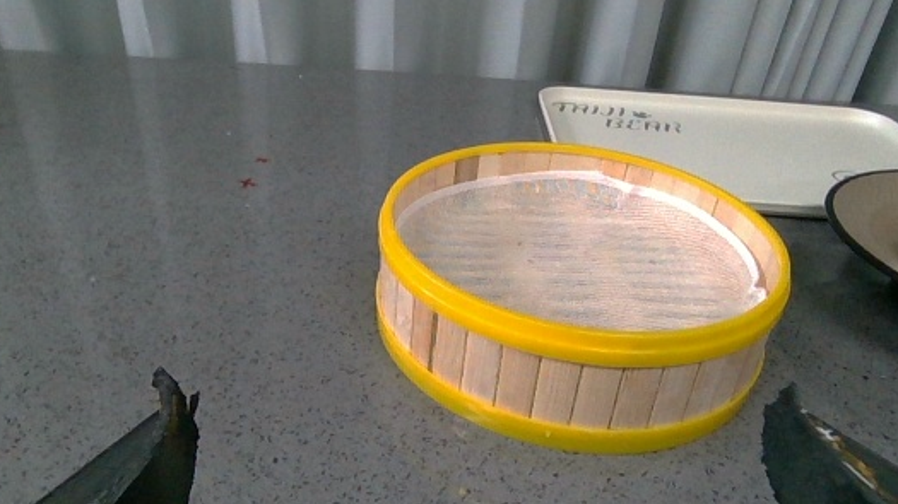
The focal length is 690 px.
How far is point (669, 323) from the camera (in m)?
0.355
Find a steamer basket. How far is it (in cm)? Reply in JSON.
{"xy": [555, 383], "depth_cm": 29.9}
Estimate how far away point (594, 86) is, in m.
0.791
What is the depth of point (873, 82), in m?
0.808
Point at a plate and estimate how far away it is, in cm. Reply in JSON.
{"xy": [878, 210], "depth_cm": 47.1}
